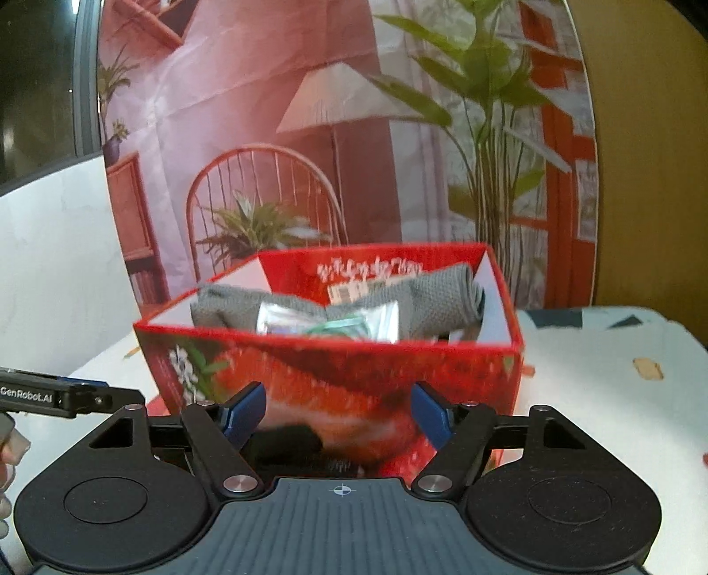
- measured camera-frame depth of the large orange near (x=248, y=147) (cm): Not found.
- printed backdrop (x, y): (x=309, y=133)
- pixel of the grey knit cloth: (x=442, y=297)
